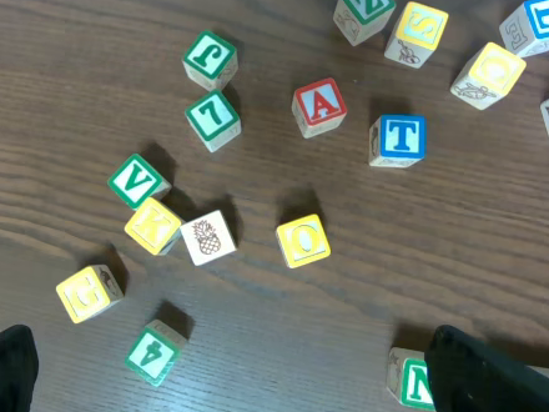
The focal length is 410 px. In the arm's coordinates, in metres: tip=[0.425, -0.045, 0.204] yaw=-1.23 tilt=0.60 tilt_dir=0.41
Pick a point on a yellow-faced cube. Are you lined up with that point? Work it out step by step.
Yellow-faced cube: pixel (301, 235)
Spot straight below the gripper: (240, 292)
Error right in the picture ≈ 0.042 m
Error up in the picture ≈ 0.040 m
Picture right, in the arm's axes = (cos(yaw), sin(yaw)) = (cos(-1.23), sin(-1.23)) = (0.334, -0.942)
Picture up, in the arm's axes = (-sin(yaw), cos(yaw)) = (0.942, 0.334)
Move = error right · picture right + error up · picture up = 0.042 · (0.334, -0.942) + 0.040 · (0.942, 0.334) = (0.052, -0.026) m
Goal = tip + move = (0.425, -0.045) + (0.052, -0.026) = (0.477, -0.071) m
Distance to move = √(0.052² + (-0.026)²) = 0.058 m
Lined up (within 0.02 m)? 0.058 ≥ 0.02, so no
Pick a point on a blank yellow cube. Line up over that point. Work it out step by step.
Blank yellow cube: pixel (90, 292)
Spot straight below the gripper: (240, 292)
Error right in the picture ≈ -0.104 m
Error up in the picture ≈ 0.001 m
Picture right, in the arm's axes = (cos(yaw), sin(yaw)) = (cos(-1.23), sin(-1.23)) = (0.334, -0.942)
Picture up, in the arm's axes = (-sin(yaw), cos(yaw)) = (0.942, 0.334)
Move = error right · picture right + error up · picture up = -0.104 · (0.334, -0.942) + 0.001 · (0.942, 0.334) = (-0.034, 0.098) m
Goal = tip + move = (0.425, -0.045) + (-0.034, 0.098) = (0.391, 0.053) m
Distance to move = √((-0.034)² + 0.098²) = 0.104 m
Lined up before the move (within 0.02 m)? 0.104 ≥ 0.02, so no
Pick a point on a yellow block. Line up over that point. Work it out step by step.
Yellow block: pixel (422, 19)
Spot straight below the gripper: (240, 292)
Error right in the picture ≈ 0.130 m
Error up in the picture ≈ 0.194 m
Picture right, in the arm's axes = (cos(yaw), sin(yaw)) = (cos(-1.23), sin(-1.23)) = (0.334, -0.942)
Picture up, in the arm's axes = (-sin(yaw), cos(yaw)) = (0.942, 0.334)
Move = error right · picture right + error up · picture up = 0.130 · (0.334, -0.942) + 0.194 · (0.942, 0.334) = (0.226, -0.058) m
Goal = tip + move = (0.425, -0.045) + (0.226, -0.058) = (0.651, -0.103) m
Distance to move = √(0.226² + (-0.058)²) = 0.233 m
Lined up before the move (within 0.02 m)? 0.233 ≥ 0.02, so no
